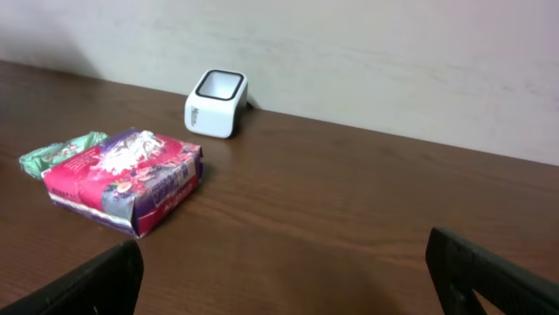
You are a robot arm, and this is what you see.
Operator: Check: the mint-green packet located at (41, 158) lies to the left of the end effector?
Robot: yes
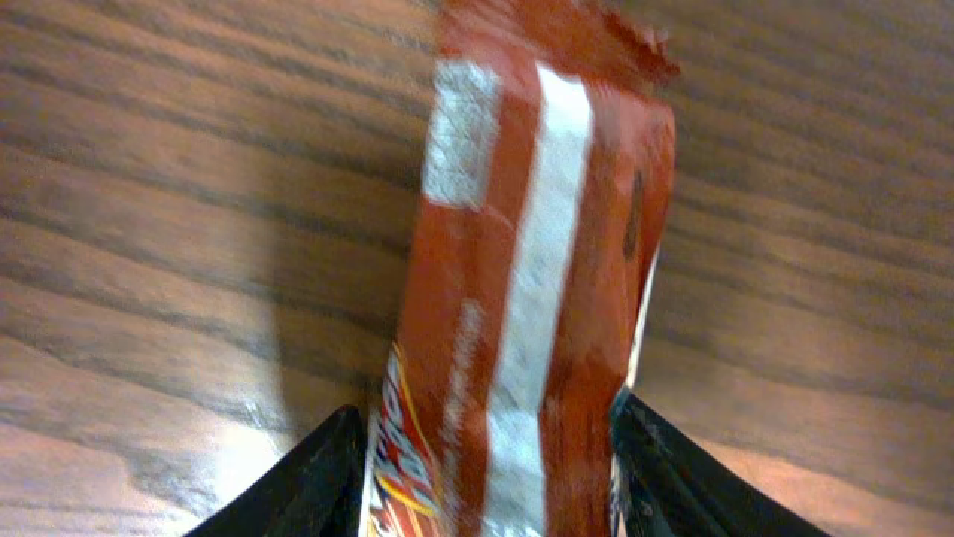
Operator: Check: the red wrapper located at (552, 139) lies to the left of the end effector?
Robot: no
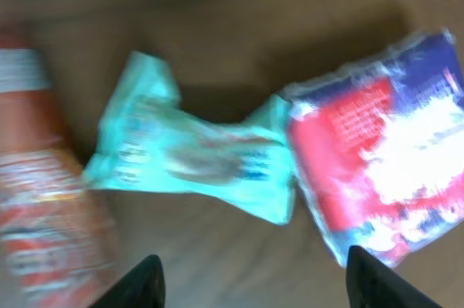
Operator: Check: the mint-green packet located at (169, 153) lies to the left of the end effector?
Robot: yes
